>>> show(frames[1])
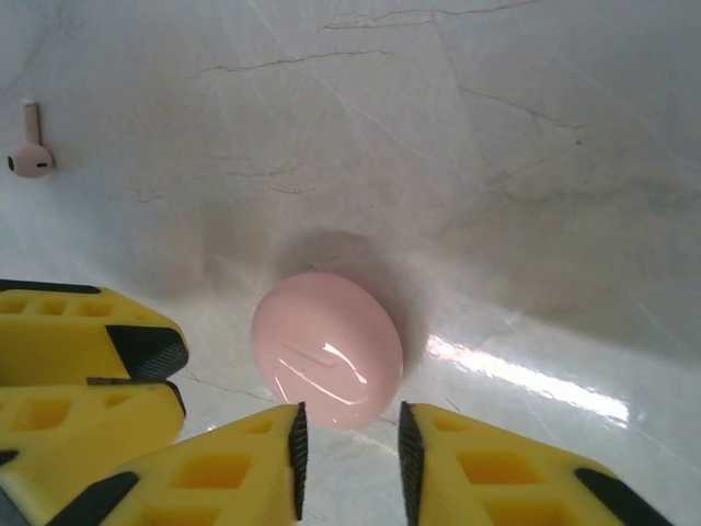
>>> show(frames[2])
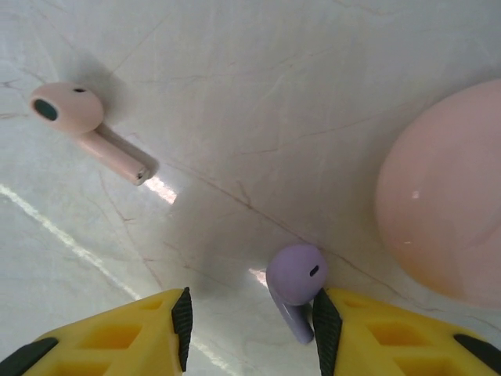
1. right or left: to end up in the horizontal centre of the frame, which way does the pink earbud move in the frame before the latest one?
right
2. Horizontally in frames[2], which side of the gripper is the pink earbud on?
left
